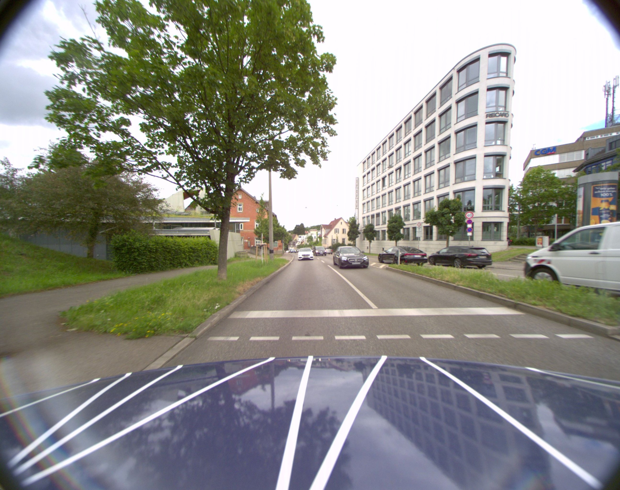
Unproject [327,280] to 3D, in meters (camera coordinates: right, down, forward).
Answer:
(0.74, 1.55, 10.21)

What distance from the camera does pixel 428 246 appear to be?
2981 cm

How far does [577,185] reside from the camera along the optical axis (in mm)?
1377

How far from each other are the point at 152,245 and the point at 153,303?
7.73 meters

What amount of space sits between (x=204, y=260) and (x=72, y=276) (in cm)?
821

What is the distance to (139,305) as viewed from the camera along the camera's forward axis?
17.2 ft

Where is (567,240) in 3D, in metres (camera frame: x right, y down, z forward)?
(1.69, -0.05, 1.43)

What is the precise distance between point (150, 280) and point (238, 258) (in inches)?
617

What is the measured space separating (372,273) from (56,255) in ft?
51.4

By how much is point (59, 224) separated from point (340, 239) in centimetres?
7225

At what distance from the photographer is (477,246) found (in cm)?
2332

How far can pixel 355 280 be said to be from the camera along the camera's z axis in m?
10.2

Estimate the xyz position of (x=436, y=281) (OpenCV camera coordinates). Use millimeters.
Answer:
(4731, 1294, 8208)

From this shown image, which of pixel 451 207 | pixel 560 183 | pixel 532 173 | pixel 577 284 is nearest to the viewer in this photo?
pixel 577 284

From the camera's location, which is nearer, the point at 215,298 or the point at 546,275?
the point at 546,275

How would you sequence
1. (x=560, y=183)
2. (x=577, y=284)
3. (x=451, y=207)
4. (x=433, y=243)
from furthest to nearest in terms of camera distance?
(x=433, y=243)
(x=451, y=207)
(x=560, y=183)
(x=577, y=284)

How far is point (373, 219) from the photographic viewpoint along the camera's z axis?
4834 cm

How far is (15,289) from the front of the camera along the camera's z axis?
6336mm

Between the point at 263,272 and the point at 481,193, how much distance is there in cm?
2463

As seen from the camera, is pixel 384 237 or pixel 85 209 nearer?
pixel 85 209

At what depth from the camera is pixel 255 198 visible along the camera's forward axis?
41826 millimetres

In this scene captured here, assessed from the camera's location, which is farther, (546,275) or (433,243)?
(433,243)

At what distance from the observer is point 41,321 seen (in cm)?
452
